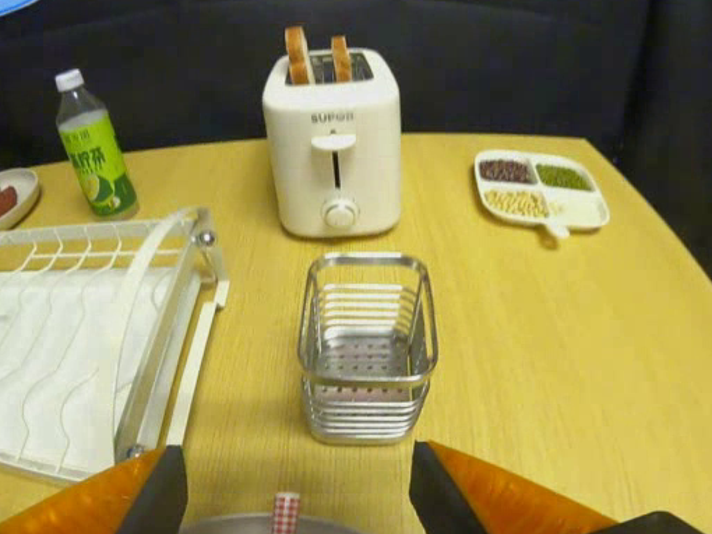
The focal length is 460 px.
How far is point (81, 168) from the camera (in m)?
0.45
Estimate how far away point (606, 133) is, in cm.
72.1
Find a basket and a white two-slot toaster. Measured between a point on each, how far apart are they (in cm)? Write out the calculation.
Basket: pixel (366, 347), depth ≈ 33.2 cm
White two-slot toaster: pixel (328, 116), depth ≈ 34.8 cm
Gap in the image plane ≈ 21.0 cm
Depth gap = 34.8 − 33.2 = 1.6 cm
Distance = √(gap in the image plane² + depth gap²) = √(21.0² + 1.6²) = 21.1 cm
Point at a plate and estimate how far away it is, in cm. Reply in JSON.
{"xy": [18, 176], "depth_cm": 61.2}
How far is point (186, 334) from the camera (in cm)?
36.1
